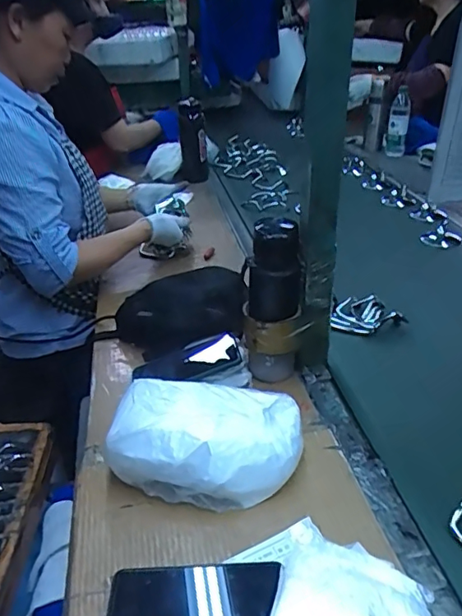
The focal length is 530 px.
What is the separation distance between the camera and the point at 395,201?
4.653ft

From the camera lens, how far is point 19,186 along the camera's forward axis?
885 millimetres

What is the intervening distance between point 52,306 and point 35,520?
39.9 centimetres

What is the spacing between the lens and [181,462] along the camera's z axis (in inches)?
22.64

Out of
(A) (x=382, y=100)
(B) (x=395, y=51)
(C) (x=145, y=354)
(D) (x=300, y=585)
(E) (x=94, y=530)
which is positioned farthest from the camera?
(B) (x=395, y=51)

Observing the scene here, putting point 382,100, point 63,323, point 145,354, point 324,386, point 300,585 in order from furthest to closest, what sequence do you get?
point 382,100, point 63,323, point 145,354, point 324,386, point 300,585

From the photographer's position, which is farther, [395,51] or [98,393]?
[395,51]

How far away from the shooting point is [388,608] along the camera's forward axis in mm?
461

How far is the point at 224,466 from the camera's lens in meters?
0.57

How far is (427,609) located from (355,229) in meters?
1.14

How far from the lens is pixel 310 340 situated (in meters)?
0.76

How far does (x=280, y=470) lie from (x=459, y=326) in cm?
46.5

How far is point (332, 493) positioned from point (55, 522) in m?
0.52

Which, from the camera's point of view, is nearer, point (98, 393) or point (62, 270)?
point (98, 393)

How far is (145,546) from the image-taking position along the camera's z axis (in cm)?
54.6

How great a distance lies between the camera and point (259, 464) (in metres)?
0.58

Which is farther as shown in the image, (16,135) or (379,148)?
(379,148)

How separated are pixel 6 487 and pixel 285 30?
74.37 inches

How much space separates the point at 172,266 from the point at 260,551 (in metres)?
0.73

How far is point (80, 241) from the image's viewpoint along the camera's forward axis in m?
1.00

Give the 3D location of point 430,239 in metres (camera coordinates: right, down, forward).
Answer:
(0.443, -0.152, 1.182)

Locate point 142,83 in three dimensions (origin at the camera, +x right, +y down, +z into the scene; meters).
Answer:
(-0.361, -0.916, 2.155)

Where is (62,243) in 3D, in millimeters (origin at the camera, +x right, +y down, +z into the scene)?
(-303, -115, 944)
